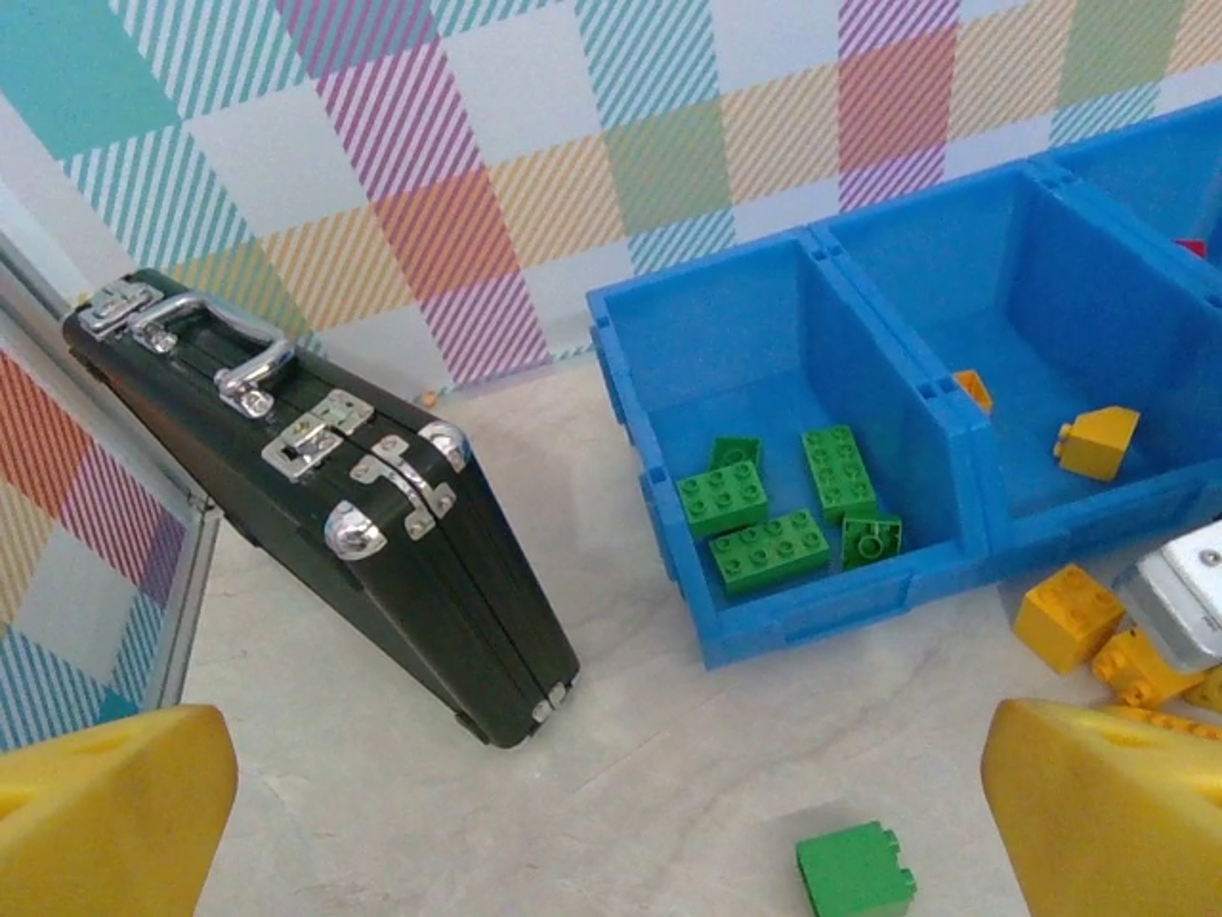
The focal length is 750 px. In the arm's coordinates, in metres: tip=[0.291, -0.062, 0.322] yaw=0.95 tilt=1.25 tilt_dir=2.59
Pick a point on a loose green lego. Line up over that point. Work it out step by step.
Loose green lego: at (856, 870)
Going straight down, the gripper lands: below the picture
Offset right in the picture ~ 0.054 m
Offset up in the picture ~ 0.059 m
Picture right, in the arm's axes = (cos(yaw), sin(yaw)) = (cos(0.95), sin(0.95)) = (0.582, 0.813)
Picture up, in the arm's axes = (-sin(yaw), cos(yaw)) = (-0.813, 0.582)
Move = offset right * picture right + offset up * picture up = 0.054 * (0.582, 0.813) + 0.059 * (-0.813, 0.582) = (-0.017, 0.078) m
New position = tip + move = (0.291, -0.062) + (-0.017, 0.078) = (0.274, 0.016) m
Distance to move = sqrt((-0.017)**2 + 0.078**2) = 0.080 m
Lined up before moving (within 0.02 m)? 0.080 >= 0.02, so no
